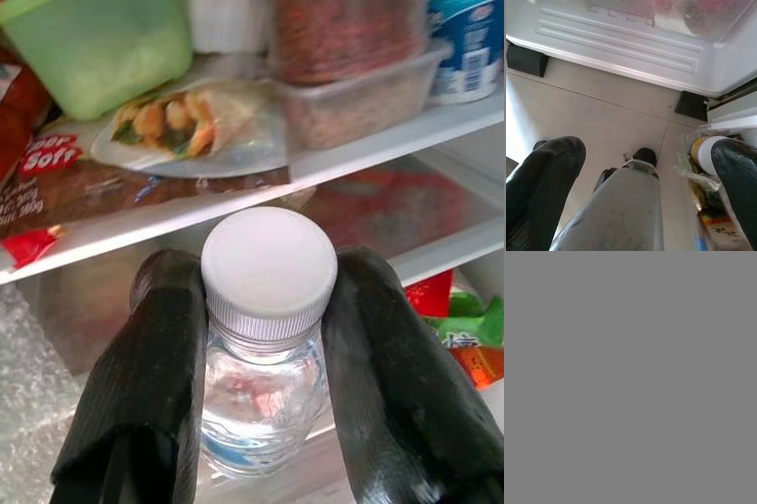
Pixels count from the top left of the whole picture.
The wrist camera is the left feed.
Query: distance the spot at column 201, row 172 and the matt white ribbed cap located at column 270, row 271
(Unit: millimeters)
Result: It's about 165 mm.
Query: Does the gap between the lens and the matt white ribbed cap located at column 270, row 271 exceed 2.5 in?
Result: Yes.
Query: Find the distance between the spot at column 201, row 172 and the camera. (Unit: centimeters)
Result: 24.2 cm.
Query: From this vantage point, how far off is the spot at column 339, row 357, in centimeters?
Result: Somewhere near 8.2 cm.
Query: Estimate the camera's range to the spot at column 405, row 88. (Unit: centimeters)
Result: It's roughly 28.3 cm from the lens.
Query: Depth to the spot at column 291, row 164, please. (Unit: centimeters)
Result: Approximately 28.1 cm.
